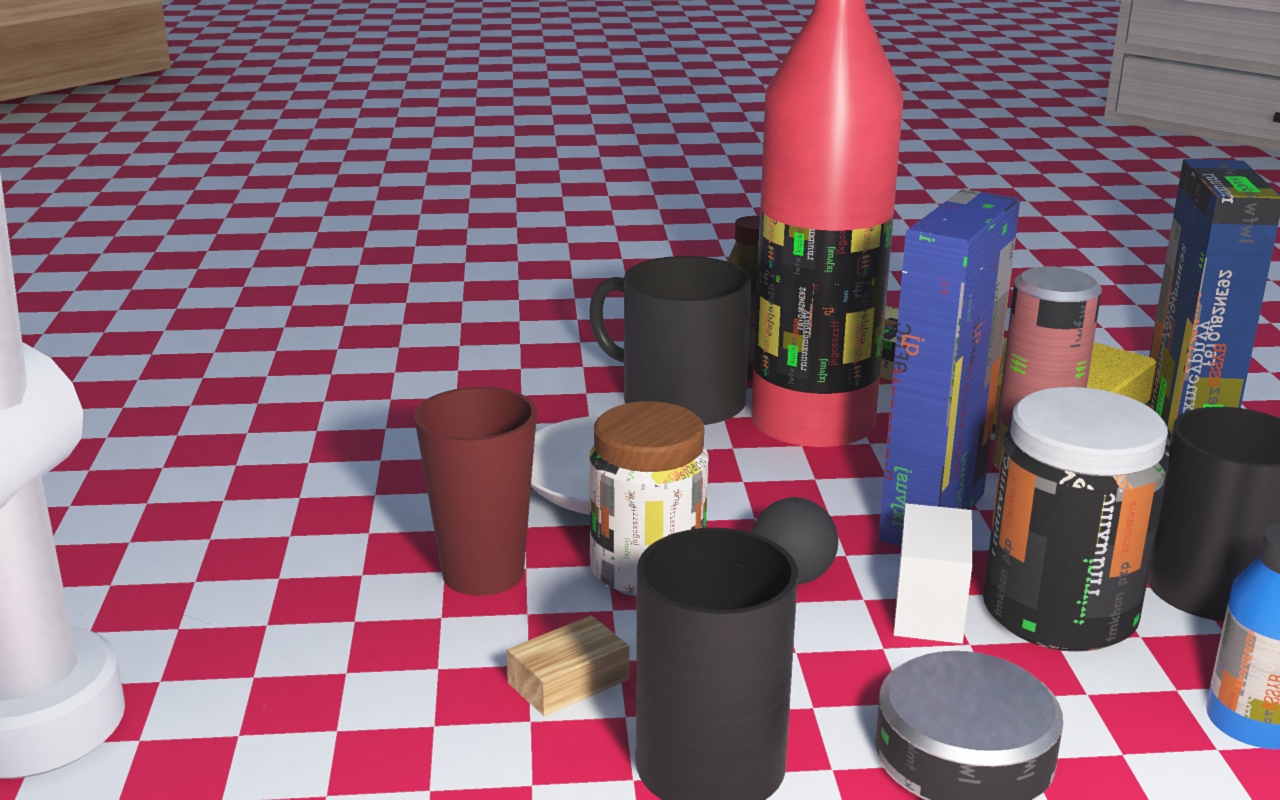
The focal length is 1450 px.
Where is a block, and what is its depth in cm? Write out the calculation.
Position in the image: (568, 665)
Opposite edges: (514, 687), (622, 640)
Apparent span = √((622 - 514)² + (687 - 640)²) = 118 px
Real span ≈ 6.0 cm
Distance from the camera = focal length · real span / apparent span = 1450 · 6.0 / 118 = 73.7 cm
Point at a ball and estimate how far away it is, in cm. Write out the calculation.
Position in the image: (801, 534)
Opposite edges: (772, 503), (829, 567)
Apparent span = √((829 - 772)² + (567 - 503)²) = 86 px
Real span ≈ 4.8 cm
Distance from the camera = focal length · real span / apparent span = 1450 · 4.8 / 86 = 80.9 cm
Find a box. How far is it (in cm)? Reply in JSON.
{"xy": [1212, 286], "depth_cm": 94.6}
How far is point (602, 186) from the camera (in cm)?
152.5
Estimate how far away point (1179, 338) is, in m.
0.988
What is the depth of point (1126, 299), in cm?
124.2
